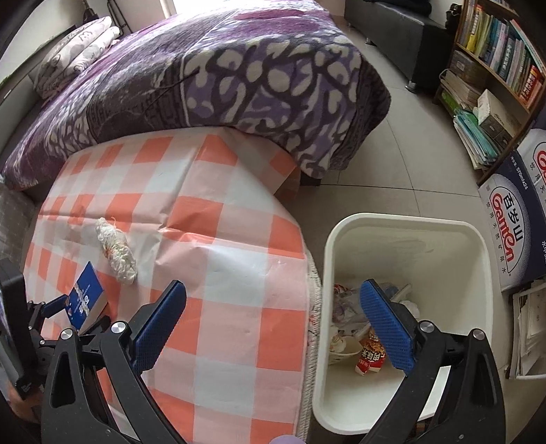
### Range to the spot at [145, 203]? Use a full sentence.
The spot at [145, 203] is at a depth of 8.9 in.

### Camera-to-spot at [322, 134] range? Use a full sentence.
Measured from the camera, the spot at [322, 134] is 11.1 in away.

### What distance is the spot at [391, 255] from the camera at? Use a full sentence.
The spot at [391, 255] sits 10.7 in from the camera.

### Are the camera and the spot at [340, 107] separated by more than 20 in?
No

